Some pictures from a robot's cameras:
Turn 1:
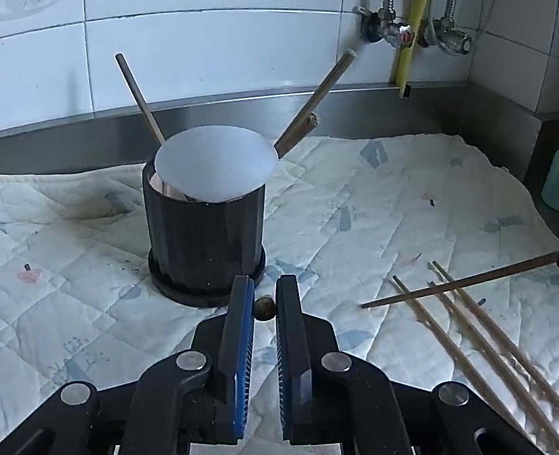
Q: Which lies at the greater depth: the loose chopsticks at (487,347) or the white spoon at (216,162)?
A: The loose chopsticks.
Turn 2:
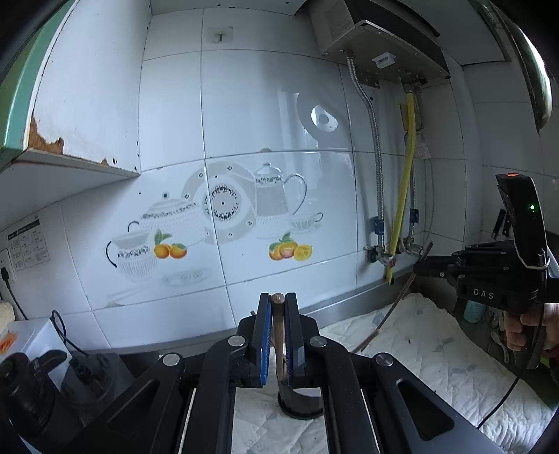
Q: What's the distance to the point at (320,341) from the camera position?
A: 3.2 in.
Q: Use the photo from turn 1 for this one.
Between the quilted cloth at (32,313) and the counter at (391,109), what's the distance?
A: 22.0 in.
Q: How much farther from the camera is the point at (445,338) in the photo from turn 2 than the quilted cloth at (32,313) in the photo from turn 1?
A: 4.8 in.
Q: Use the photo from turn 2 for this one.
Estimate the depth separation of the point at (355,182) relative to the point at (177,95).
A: 7.2 in.
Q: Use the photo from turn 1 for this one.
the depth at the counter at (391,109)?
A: 22.3 in.
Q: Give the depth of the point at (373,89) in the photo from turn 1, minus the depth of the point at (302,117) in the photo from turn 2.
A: 5.1 in.
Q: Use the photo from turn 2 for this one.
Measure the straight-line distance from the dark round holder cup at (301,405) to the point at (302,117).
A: 22.4 in.
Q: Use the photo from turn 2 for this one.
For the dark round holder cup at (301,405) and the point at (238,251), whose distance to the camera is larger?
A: The point at (238,251).
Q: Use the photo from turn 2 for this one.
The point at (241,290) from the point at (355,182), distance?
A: 14.3 in.
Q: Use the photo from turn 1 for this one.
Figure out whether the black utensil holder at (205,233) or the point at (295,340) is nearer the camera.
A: The point at (295,340).
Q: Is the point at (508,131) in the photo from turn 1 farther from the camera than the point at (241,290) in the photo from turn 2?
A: Yes.
